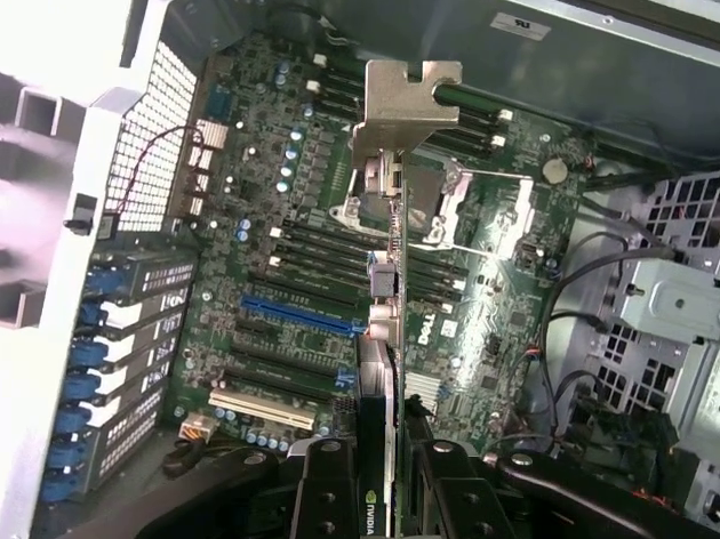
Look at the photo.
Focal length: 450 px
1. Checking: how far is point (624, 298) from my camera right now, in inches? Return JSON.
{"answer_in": 11.5}
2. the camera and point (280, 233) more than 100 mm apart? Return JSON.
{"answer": true}
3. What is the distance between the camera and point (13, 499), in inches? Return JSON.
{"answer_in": 8.6}
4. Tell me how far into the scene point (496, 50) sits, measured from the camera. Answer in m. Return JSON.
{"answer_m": 0.283}
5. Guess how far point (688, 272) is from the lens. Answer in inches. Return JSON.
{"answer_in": 11.3}
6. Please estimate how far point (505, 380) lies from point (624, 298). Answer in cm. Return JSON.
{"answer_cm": 12.2}
